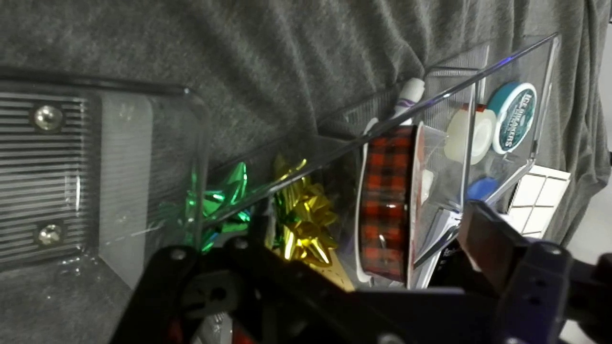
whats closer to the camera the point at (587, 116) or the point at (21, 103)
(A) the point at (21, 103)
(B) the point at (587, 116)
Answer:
(A) the point at (21, 103)
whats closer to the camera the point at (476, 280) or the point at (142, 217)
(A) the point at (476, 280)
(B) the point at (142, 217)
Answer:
(B) the point at (142, 217)
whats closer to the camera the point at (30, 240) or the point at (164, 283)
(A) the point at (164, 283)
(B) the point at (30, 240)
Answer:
(A) the point at (164, 283)
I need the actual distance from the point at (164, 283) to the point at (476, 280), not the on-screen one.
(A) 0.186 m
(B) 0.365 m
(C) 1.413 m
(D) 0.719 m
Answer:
(B) 0.365 m
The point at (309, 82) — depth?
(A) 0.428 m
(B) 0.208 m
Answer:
(B) 0.208 m
